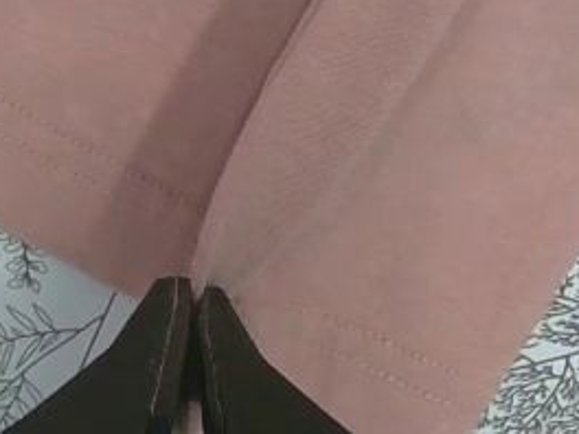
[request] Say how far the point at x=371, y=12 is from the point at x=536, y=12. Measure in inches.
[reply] It comes to 1.3 in.
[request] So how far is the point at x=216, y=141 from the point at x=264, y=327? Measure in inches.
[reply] Looks like 1.6 in.
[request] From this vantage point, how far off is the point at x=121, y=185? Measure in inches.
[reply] Its depth is about 7.1 in.
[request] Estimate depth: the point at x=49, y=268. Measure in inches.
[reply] That's 7.3 in.
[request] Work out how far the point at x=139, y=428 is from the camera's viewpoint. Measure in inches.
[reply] Roughly 3.3 in from the viewpoint.
